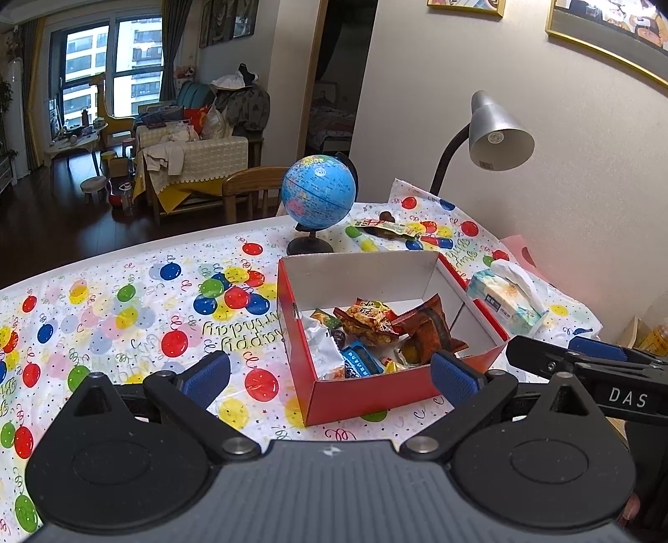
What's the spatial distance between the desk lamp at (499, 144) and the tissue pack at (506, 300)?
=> 31.7 cm.
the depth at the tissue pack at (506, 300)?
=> 50.8 cm.
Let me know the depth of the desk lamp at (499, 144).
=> 53.2 cm.
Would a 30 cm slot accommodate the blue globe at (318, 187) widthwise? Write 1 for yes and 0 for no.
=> 1
